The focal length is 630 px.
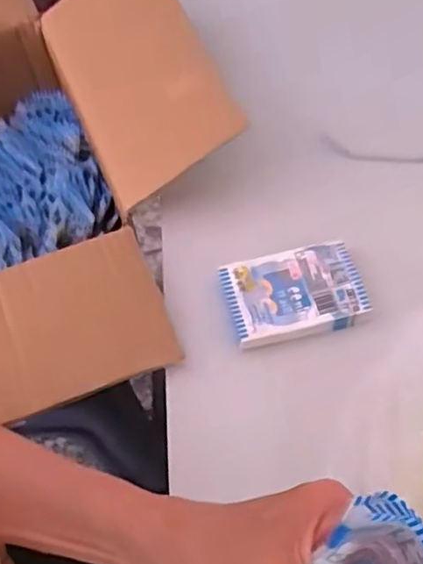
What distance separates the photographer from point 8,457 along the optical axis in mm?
319

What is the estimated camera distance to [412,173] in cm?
55.3

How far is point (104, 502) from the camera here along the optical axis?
29.3 centimetres

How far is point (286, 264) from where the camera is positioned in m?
0.493

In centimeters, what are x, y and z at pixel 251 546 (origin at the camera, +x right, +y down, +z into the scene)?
(1.8, 11.4, 26.0)

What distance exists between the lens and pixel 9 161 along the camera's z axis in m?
0.674

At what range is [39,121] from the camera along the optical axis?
2.278 feet

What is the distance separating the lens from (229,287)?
0.485m

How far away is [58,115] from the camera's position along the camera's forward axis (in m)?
0.691

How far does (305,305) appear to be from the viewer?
475 mm
